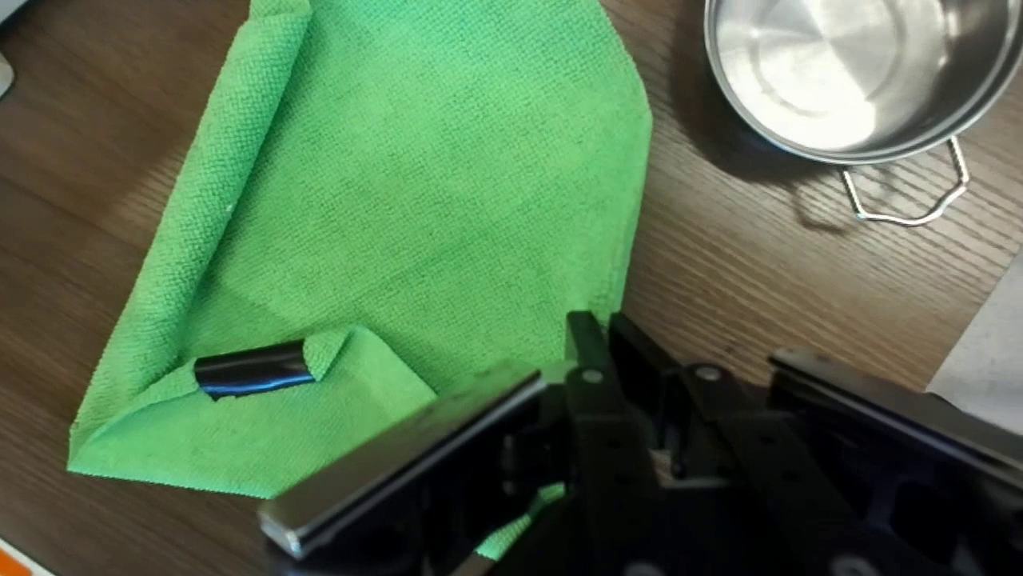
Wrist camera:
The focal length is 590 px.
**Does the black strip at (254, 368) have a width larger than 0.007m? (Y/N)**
Y

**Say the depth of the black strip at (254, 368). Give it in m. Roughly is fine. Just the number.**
0.23

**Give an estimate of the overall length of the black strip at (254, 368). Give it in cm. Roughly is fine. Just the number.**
4

